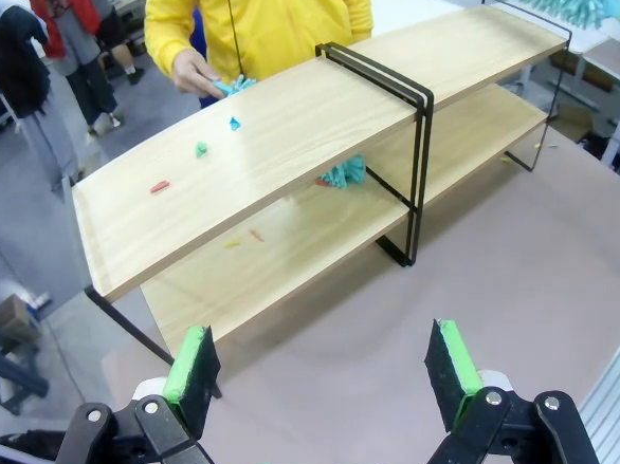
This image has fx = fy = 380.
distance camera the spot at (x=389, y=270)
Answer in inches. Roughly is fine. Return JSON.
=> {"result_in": 27}
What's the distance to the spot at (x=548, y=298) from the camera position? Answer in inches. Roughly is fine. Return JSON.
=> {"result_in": 24}
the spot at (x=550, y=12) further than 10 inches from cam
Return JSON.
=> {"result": true}
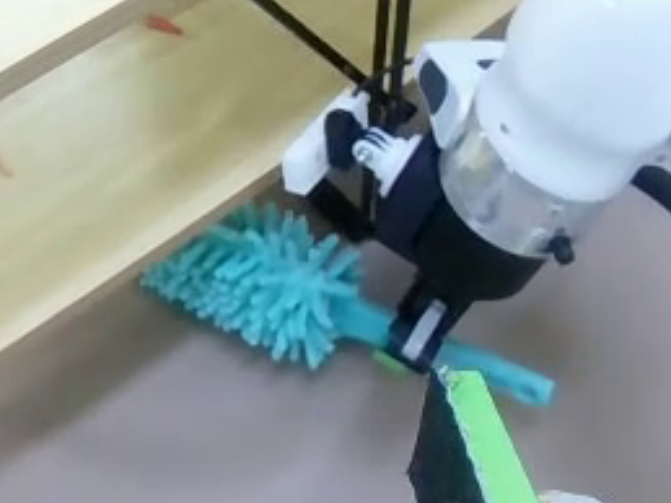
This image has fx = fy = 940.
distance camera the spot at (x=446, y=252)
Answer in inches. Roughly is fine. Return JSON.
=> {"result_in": 19}
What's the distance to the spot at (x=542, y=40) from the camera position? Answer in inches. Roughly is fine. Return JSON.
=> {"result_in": 15}
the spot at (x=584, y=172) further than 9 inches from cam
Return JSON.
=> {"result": true}
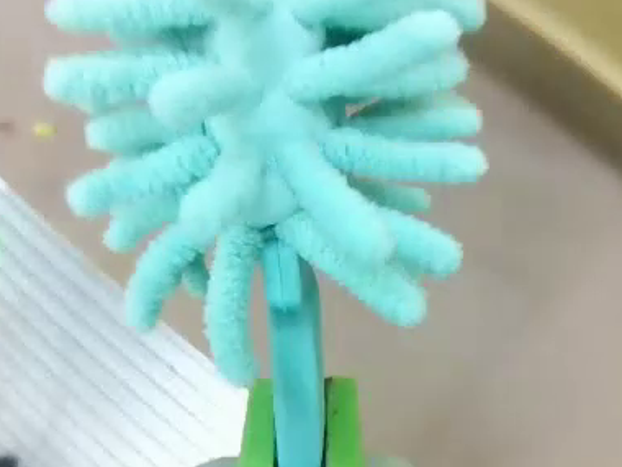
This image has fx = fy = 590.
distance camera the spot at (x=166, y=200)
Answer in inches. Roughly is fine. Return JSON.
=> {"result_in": 4}
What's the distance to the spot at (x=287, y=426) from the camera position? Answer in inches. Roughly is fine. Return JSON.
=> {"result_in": 4}
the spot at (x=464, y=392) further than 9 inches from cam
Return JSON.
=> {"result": true}
